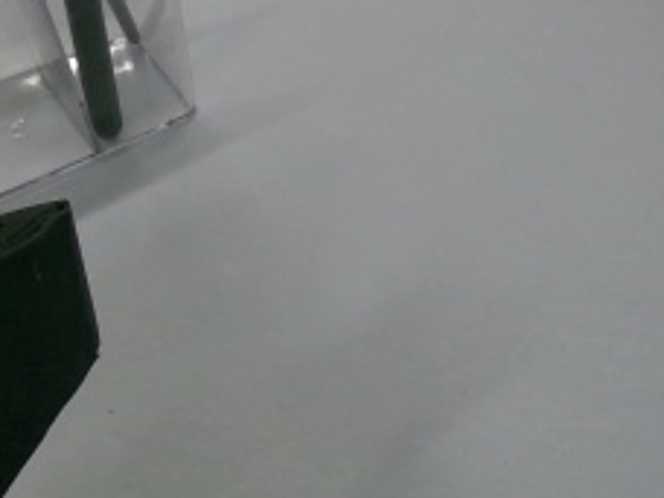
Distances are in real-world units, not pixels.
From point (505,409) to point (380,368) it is 1.6 inches.
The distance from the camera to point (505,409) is 7.6 inches.
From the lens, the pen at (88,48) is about 8.2 inches away.
